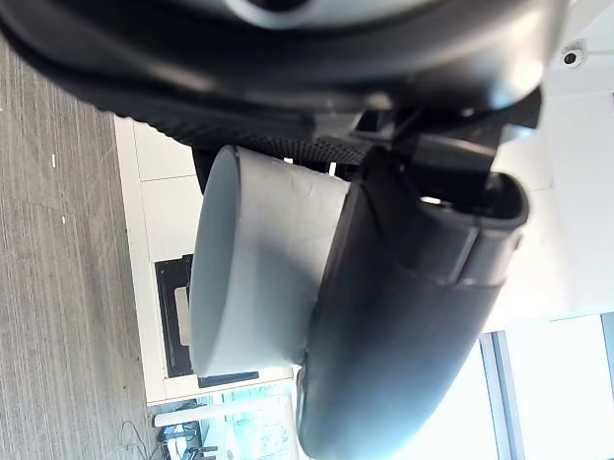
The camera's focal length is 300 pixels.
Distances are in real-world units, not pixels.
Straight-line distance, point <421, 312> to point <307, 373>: 3.7 centimeters.
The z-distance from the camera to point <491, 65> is 4.4 centimeters.
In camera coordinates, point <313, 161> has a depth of 10.9 centimeters.
